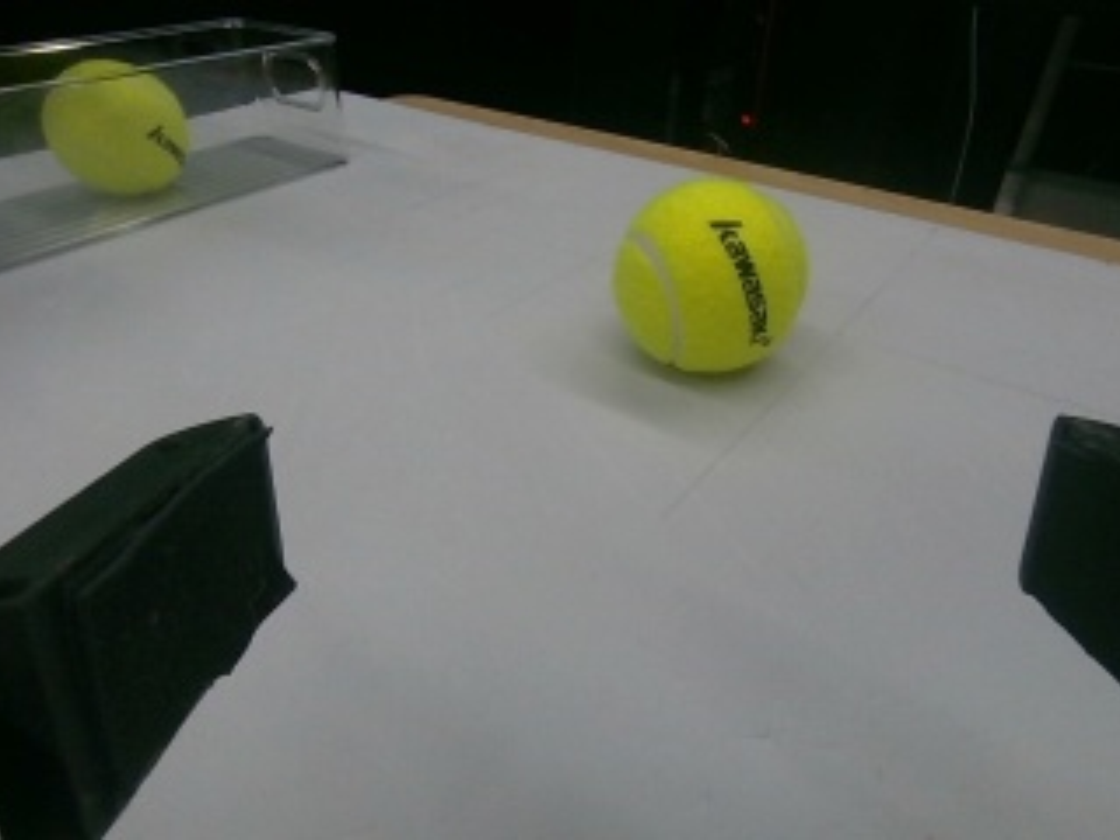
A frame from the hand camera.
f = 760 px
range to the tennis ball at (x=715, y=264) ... 24 centimetres.
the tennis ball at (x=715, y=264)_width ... 6 centimetres.
